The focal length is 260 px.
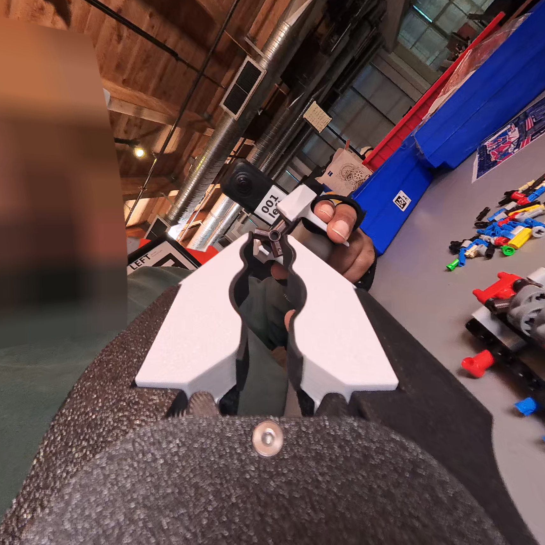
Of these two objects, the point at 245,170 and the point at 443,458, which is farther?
the point at 245,170

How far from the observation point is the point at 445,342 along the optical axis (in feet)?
0.615

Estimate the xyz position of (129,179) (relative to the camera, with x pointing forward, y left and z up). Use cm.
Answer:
(377.0, 217.2, 142.1)

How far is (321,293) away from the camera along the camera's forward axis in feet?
0.301

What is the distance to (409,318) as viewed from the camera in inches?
9.70

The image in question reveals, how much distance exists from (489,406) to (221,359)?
0.145 meters

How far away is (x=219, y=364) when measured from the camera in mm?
69

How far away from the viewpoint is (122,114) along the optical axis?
2.924 m

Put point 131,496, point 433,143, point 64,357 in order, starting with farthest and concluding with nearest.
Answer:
1. point 433,143
2. point 64,357
3. point 131,496

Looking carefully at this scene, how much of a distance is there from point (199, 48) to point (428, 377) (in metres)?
4.257

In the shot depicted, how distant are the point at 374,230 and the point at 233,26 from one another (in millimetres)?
3804

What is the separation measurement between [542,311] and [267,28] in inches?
192.23

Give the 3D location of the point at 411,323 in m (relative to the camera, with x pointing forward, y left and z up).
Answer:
(0.239, -0.126, -0.045)

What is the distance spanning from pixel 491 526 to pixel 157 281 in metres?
0.408

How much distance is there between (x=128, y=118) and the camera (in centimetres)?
302.9

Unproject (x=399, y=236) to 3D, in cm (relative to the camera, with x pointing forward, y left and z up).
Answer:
(44.9, -22.2, 6.5)

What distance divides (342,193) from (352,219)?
3.685 feet

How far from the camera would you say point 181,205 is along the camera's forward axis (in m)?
4.064

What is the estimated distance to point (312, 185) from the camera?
21.1 centimetres

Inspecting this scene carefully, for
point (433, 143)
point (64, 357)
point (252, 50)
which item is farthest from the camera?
point (252, 50)

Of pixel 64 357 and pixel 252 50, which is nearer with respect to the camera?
pixel 64 357

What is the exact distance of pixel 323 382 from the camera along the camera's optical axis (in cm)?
7.0

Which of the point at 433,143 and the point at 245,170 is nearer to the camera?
the point at 245,170
